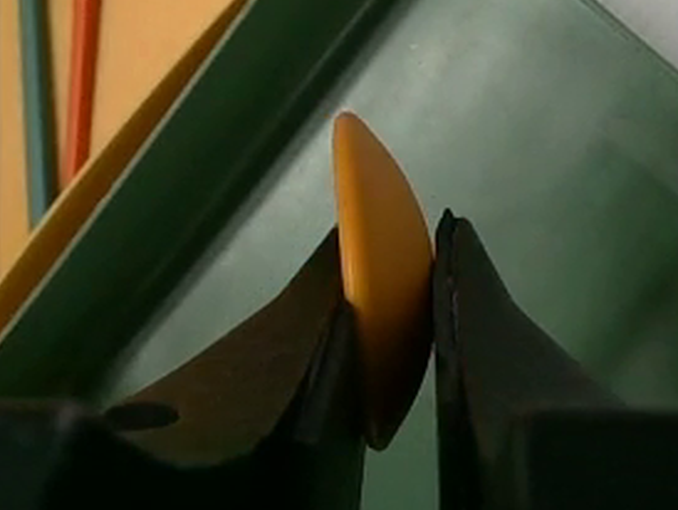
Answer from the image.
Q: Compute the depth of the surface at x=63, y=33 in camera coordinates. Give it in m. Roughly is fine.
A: 0.29 m
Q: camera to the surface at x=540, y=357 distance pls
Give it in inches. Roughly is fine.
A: 4 in
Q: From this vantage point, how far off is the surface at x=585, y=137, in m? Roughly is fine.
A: 0.25 m
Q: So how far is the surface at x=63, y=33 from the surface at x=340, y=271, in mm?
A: 200 mm
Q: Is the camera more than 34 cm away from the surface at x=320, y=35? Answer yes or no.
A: No
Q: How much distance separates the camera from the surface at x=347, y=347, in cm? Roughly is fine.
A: 10 cm
